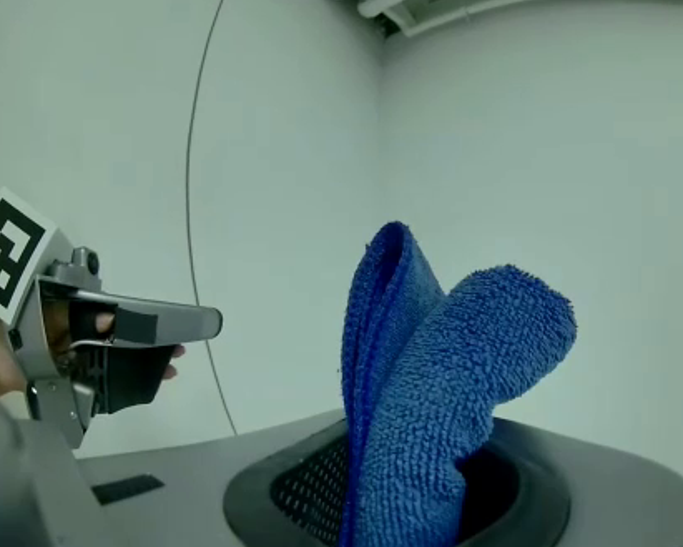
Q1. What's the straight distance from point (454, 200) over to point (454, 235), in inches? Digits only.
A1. 5.8

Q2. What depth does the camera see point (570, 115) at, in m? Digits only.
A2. 0.606

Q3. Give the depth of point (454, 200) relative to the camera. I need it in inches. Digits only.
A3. 36.7

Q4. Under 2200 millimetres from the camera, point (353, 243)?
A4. Yes

